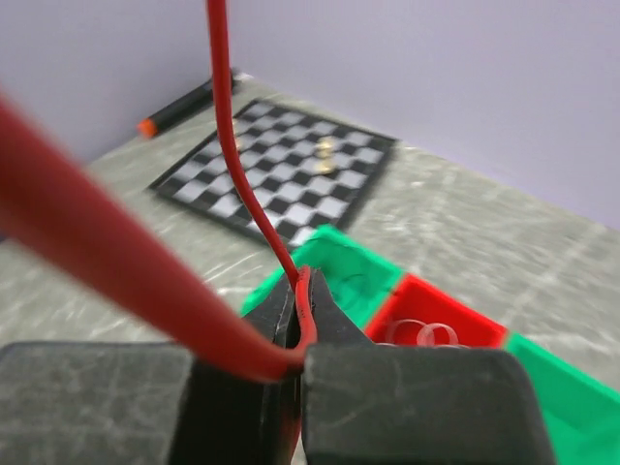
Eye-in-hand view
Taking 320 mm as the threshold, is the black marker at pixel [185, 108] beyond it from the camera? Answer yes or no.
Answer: yes
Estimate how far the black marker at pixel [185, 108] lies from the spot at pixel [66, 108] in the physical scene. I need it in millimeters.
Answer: ~206 mm
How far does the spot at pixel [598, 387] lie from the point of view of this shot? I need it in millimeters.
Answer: ~350 mm
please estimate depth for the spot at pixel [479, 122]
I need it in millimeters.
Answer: ~617 mm
